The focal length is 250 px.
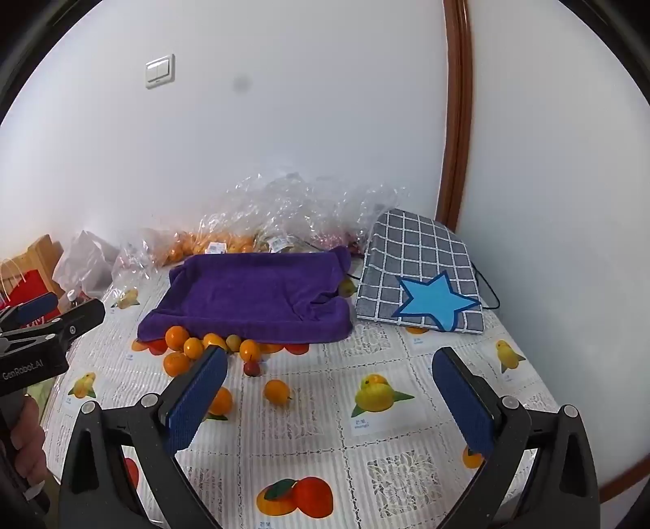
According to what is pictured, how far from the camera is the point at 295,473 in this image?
0.215m

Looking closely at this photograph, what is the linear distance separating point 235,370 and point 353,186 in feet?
1.785

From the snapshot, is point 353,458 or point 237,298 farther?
point 237,298

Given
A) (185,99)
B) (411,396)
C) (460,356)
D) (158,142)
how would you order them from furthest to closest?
(158,142)
(185,99)
(460,356)
(411,396)

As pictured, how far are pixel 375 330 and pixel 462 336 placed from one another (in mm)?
159

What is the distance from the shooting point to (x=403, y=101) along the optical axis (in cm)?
53.3

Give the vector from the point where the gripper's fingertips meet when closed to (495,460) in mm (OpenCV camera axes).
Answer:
(42, 12, -88)

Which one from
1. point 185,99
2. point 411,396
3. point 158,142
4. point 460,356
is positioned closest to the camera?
point 411,396

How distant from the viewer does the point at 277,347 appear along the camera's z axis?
0.373m

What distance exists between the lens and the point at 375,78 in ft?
1.614

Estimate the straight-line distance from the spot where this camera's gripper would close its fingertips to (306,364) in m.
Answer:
0.241

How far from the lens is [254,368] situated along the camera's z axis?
0.319 m

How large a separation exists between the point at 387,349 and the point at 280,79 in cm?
64.5

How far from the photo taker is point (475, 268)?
605 millimetres

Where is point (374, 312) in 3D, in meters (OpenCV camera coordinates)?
(0.074, 0.059, 0.408)

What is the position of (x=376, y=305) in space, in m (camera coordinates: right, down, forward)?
(0.080, 0.049, 0.420)

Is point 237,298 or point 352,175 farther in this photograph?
point 352,175

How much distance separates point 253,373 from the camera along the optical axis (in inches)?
12.50

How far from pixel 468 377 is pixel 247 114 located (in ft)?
2.199

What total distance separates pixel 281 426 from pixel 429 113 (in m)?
0.781

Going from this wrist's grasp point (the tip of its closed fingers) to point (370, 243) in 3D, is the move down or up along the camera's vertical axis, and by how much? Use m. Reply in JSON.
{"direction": "up", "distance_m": 0.109}

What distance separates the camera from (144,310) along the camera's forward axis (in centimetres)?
41.6

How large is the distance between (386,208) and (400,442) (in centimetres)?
47.7

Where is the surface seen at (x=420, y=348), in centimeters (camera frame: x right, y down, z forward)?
(14.4, 11.3, 36.8)

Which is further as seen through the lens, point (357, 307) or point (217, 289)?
point (217, 289)

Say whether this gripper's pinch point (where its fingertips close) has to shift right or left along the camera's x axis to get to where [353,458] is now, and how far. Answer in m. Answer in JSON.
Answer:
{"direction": "right", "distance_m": 0.026}

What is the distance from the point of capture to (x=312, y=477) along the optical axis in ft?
0.698
